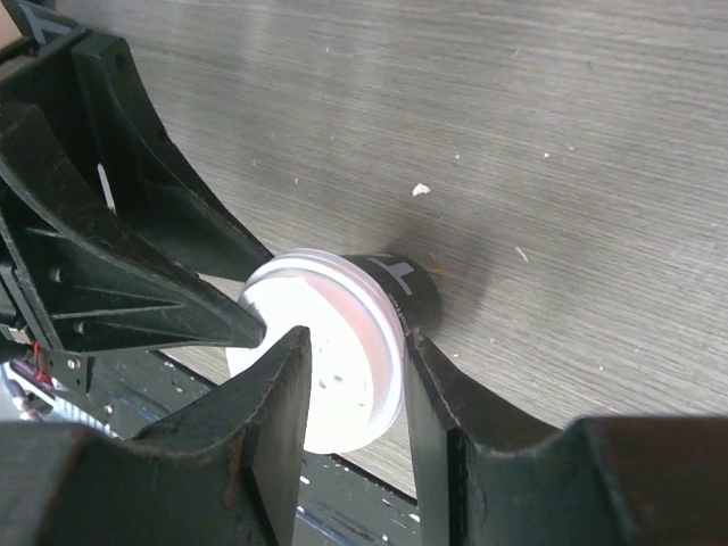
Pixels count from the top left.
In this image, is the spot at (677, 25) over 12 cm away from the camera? yes
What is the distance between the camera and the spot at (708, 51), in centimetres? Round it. about 21 cm
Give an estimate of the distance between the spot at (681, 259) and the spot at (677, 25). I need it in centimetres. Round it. about 10 cm
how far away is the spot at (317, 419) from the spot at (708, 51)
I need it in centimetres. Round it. about 22 cm
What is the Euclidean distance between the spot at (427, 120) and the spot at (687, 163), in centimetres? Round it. about 12 cm
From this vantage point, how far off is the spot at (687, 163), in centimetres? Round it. about 22 cm
